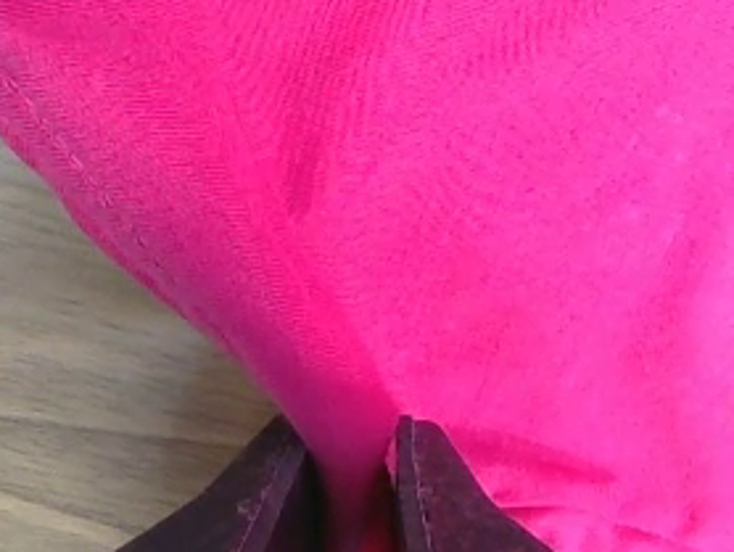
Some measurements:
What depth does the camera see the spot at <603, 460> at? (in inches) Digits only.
7.6
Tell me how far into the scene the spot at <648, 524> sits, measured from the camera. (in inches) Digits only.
8.0
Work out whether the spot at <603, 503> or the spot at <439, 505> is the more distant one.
spot at <603, 503>
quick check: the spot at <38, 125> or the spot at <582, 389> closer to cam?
spot at <38, 125>
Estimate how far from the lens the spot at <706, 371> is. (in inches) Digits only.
7.4
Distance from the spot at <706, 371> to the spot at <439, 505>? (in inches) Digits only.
3.9
